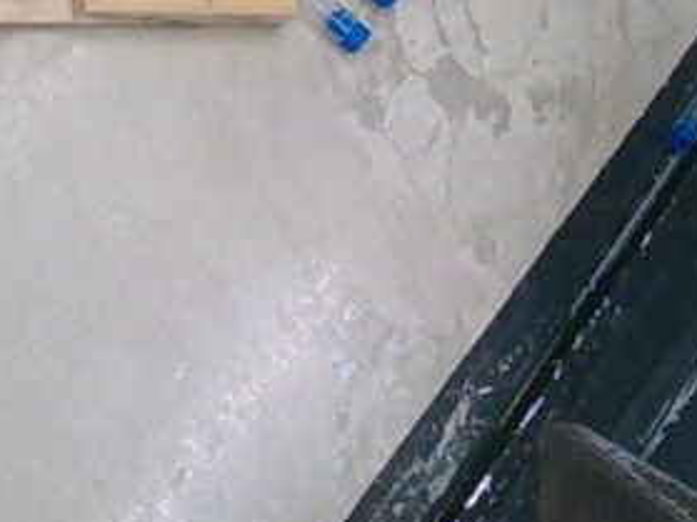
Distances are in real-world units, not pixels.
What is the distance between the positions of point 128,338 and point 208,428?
4.6 centimetres

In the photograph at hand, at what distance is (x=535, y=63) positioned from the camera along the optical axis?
520 millimetres

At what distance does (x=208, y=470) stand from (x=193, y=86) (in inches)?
5.87

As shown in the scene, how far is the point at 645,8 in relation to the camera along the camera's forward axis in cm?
56.7

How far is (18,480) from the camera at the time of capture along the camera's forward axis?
0.364 metres

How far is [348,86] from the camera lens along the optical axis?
1.514ft

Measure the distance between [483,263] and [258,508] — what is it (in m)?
0.152

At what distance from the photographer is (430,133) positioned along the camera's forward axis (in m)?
0.481

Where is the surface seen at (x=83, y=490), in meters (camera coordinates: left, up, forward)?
(0.094, -0.082, 0.376)

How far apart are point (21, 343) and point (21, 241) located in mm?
36

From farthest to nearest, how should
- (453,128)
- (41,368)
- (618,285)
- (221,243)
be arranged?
(618,285)
(453,128)
(221,243)
(41,368)

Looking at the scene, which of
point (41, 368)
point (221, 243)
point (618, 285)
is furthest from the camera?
point (618, 285)

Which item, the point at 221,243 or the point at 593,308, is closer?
the point at 221,243

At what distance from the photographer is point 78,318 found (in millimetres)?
384

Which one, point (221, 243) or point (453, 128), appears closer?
point (221, 243)

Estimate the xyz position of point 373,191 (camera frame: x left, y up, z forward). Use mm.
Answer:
(-10, 29, 460)

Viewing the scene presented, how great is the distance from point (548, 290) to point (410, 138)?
0.098m

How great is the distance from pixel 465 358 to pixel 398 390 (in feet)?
0.126

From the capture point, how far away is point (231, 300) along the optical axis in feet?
1.369

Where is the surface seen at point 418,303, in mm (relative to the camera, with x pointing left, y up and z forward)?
(-29, -18, 465)

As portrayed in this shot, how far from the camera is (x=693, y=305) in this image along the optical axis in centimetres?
54.6

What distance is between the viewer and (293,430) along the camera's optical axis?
0.424 metres

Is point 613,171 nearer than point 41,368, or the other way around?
point 41,368
